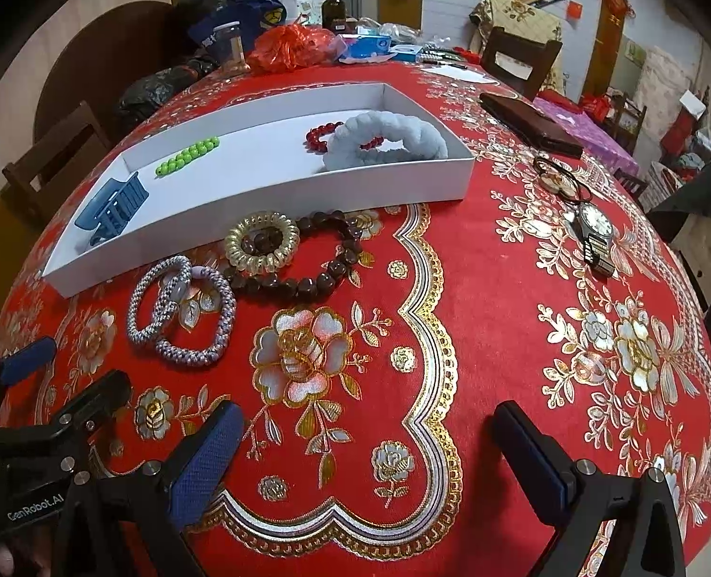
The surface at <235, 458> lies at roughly 4 inches from the camera.
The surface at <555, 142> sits 10 inches from the camera.
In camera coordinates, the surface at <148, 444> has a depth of 4 inches.
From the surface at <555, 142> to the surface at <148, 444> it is 17 inches.
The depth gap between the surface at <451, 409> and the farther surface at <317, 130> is 5 inches.
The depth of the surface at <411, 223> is 7 inches.
